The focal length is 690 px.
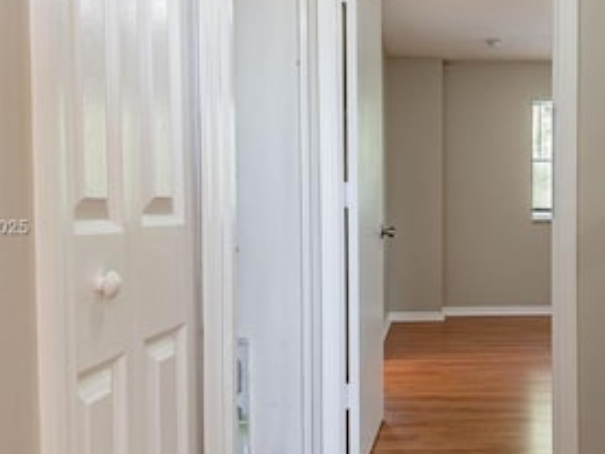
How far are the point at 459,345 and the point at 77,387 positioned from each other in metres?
4.34

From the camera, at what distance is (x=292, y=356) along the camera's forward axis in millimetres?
2284

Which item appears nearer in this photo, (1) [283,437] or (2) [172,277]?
(2) [172,277]

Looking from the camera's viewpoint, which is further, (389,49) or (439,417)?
(389,49)

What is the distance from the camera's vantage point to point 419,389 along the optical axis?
3835mm

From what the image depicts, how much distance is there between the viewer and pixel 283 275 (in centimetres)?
228

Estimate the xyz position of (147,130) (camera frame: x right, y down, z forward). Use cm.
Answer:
(-24, -16, 119)

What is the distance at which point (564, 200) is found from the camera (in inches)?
90.2

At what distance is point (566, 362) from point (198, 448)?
1428 mm

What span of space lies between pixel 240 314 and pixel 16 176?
1.48 meters

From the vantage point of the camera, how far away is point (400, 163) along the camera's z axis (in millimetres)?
6265

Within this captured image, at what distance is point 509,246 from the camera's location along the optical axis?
634 cm

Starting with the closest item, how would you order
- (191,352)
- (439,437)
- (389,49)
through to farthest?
(191,352) < (439,437) < (389,49)

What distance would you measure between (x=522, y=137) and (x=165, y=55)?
18.3 feet

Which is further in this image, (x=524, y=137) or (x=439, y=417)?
(x=524, y=137)

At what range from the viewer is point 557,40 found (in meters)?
2.33

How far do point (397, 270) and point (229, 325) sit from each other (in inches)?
193

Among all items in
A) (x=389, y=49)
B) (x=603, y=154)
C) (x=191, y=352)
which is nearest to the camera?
(x=191, y=352)

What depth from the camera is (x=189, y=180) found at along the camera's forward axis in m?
1.37

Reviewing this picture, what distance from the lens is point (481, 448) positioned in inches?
111

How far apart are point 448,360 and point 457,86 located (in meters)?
2.93

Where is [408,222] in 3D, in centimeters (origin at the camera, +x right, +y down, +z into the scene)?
(99, -4, 625)

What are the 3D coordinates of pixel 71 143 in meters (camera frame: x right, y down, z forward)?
(-0.28, -0.10, 0.93)
